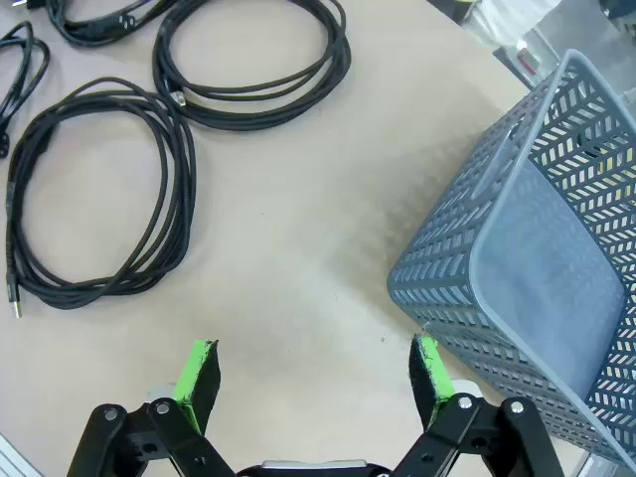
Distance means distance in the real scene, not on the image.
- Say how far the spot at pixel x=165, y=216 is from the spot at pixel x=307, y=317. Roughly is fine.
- 13 centimeters.
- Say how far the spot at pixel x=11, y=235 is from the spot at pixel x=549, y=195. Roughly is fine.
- 48 centimeters.
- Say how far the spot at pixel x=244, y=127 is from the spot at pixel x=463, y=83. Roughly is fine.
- 22 centimeters.
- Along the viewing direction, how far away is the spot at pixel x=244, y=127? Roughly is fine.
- 25 centimeters.
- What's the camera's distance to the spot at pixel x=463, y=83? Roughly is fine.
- 31 centimeters.
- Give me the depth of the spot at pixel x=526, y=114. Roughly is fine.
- 19 centimeters.
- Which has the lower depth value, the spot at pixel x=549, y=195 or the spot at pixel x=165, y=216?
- The spot at pixel x=165, y=216.
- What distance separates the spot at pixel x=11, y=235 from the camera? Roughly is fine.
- 20 centimeters.
